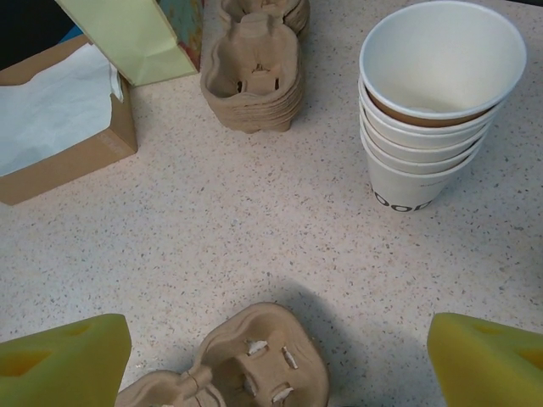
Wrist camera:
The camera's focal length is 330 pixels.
Suppose the planner flips the frame vertically. Which side, right or left, holds the bag at x=149, y=38?
Answer:
left
Is a left pan the correct fix for the brown box at x=115, y=143 being off-centre?
Answer:
yes
Compared with the spot now at the image centre, does the brown box at x=115, y=143 slip out of the picture later or earlier when the camera turns right?
Answer:
earlier
